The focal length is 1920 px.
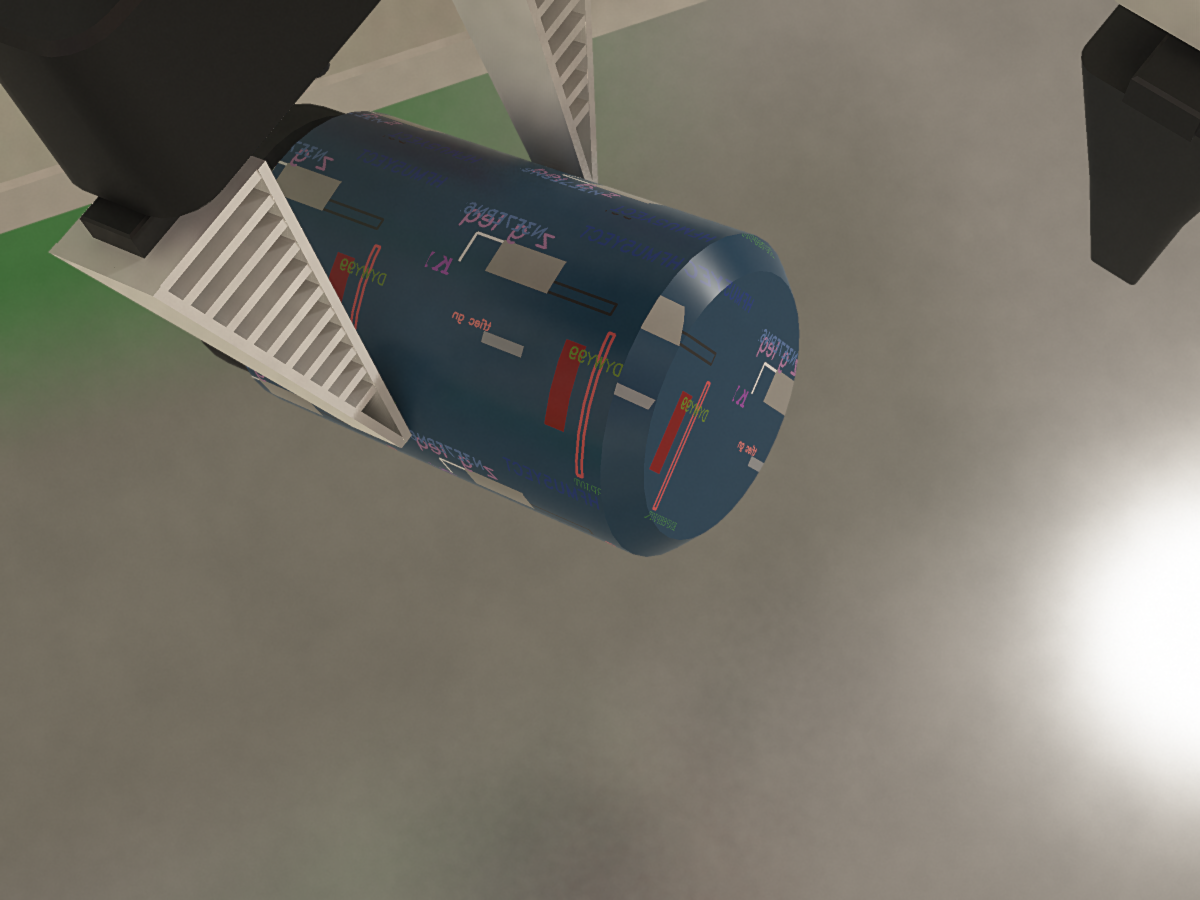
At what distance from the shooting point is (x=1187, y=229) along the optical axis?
1.367m

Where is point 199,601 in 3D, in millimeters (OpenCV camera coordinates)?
(-267, 101, 1282)

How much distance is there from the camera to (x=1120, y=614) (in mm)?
1286

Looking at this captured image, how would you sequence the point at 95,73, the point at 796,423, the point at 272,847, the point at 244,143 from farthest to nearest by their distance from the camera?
the point at 796,423, the point at 272,847, the point at 244,143, the point at 95,73

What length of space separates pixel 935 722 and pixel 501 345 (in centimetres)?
94.1

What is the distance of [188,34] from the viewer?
0.298 metres

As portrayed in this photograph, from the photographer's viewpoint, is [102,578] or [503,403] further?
[102,578]

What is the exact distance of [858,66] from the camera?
1.401 metres

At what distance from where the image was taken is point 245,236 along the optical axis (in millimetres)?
331

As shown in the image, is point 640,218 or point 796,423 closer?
point 640,218

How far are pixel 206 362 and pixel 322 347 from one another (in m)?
0.992

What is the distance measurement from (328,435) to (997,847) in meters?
0.523

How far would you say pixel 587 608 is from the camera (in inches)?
50.54

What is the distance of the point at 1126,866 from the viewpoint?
1239 millimetres

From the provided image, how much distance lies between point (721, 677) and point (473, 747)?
17.0 centimetres

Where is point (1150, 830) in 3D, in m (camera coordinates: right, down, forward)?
(0.357, 0.247, 1.246)

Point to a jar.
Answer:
[545, 324]

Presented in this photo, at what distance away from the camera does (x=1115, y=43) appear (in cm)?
25.6
